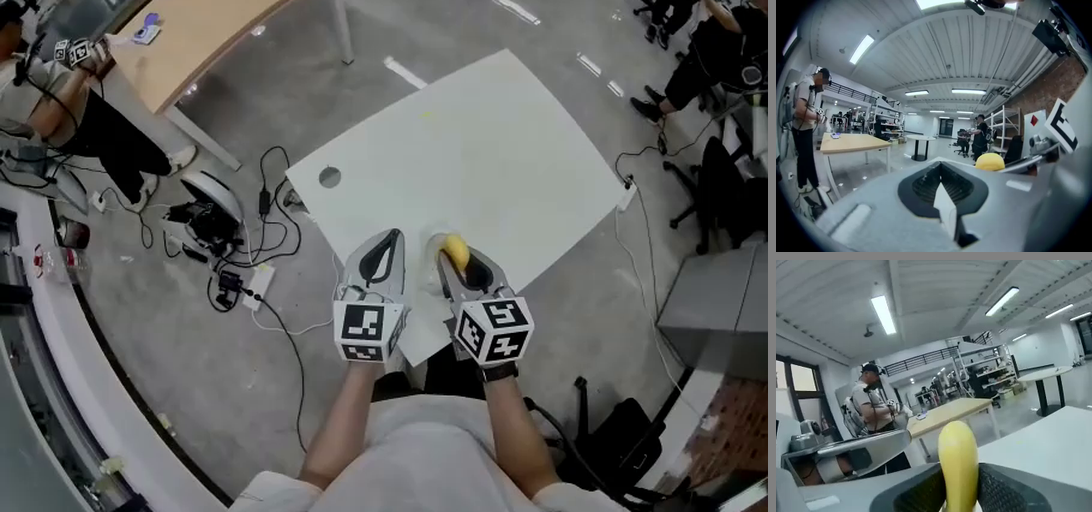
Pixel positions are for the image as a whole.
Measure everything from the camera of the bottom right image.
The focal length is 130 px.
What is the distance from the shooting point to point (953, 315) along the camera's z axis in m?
3.087

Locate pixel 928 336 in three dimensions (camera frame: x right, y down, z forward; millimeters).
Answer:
(-198, -1518, 3846)

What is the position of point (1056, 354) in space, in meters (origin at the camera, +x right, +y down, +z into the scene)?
(4.650, -1.433, 3.451)

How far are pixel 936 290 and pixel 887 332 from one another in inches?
45.46

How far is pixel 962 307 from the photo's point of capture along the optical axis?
9.078ft

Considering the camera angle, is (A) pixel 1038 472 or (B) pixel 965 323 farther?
(B) pixel 965 323

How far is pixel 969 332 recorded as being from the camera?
397.1 centimetres

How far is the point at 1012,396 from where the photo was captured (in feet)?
10.104

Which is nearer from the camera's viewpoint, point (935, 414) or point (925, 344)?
point (935, 414)

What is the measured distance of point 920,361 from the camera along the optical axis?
15.504 ft

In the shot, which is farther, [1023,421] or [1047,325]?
[1047,325]

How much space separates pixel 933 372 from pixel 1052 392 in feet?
12.577

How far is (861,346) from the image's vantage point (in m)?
3.049

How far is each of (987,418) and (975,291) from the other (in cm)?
270.3

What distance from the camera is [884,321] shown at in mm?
1988

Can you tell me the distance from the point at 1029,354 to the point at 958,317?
3.135m

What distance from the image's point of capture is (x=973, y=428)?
2.217 m
